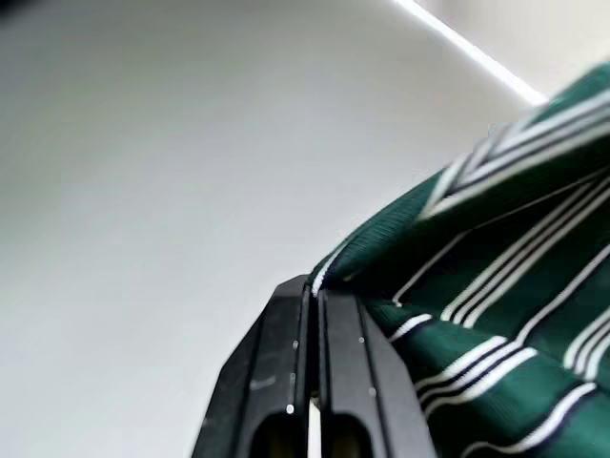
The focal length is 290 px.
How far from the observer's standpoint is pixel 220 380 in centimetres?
6.0

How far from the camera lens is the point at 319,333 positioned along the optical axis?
0.225ft

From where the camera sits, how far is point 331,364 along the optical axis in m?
0.061

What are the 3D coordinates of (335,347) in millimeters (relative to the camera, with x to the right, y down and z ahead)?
(6, 22, 64)

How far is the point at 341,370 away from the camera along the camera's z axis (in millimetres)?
60

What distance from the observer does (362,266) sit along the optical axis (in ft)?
0.289

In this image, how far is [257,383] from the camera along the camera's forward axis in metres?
0.059

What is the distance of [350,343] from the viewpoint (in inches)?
2.59

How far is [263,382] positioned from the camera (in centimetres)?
5.9

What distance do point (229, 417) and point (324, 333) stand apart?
2.6 cm

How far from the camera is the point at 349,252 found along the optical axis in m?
0.086

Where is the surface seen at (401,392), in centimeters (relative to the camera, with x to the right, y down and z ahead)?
(1.9, 3.0, 5.9)

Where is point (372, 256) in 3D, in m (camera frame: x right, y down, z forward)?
(0.019, 0.003, 0.089)
